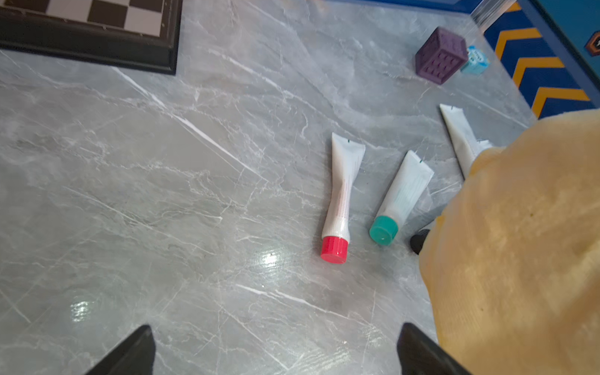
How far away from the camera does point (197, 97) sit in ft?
1.012

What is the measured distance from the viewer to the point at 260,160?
0.999 ft

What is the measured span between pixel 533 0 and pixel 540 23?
0.052 meters

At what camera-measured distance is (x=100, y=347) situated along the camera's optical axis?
0.614 ft

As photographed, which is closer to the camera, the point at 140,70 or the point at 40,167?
the point at 40,167

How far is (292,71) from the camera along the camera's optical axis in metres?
0.381

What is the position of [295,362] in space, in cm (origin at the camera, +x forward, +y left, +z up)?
(23.3, 0.5, -15.7)

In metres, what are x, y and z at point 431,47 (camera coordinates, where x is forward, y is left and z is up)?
(0.465, -0.227, 0.230)

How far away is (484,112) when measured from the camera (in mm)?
511

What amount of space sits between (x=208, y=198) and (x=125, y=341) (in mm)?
196

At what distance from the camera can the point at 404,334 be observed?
0.094 m

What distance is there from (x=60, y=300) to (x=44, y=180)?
10.7cm

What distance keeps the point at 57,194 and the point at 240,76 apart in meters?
0.243

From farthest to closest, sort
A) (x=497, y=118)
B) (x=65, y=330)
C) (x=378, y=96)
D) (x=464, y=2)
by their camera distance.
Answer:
(x=464, y=2), (x=497, y=118), (x=378, y=96), (x=65, y=330)

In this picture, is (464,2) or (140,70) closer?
(140,70)

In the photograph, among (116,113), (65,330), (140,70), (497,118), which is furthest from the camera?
(497,118)

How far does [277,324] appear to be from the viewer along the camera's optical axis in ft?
0.788

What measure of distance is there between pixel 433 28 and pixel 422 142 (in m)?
0.313

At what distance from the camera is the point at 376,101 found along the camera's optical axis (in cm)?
41.8

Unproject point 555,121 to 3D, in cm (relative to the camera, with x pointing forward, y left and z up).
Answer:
(17.6, -16.4, 4.0)

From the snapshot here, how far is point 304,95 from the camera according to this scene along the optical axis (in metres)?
0.369

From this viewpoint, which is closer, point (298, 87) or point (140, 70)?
point (140, 70)
